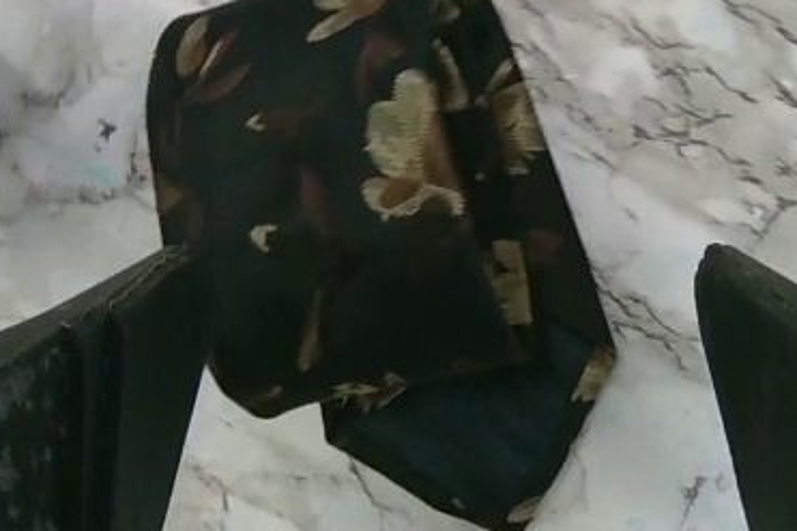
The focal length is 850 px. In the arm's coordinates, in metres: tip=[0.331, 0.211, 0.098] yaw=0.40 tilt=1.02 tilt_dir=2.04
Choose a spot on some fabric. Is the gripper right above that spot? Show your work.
Fabric: at (357, 173)
Going straight down, the gripper lands at: (462, 270)
Error right in the image ≈ -0.020 m
Error up in the image ≈ 0.019 m
Image right, in the arm's axes = (cos(yaw), sin(yaw)) = (cos(0.40), sin(0.40)) = (0.921, 0.389)
Image up, in the arm's axes = (-sin(yaw), cos(yaw)) = (-0.389, 0.921)
Move = error right * image right + error up * image up = -0.020 * (0.921, 0.389) + 0.019 * (-0.389, 0.921) = (-0.026, 0.010) m
New position = tip + move = (0.331, 0.211) + (-0.026, 0.010) = (0.305, 0.221) m
Distance to move = sqrt((-0.026)^2 + 0.010^2) = 0.028 m
Lined up (within 0.02 m)? 0.028 >= 0.02, so no
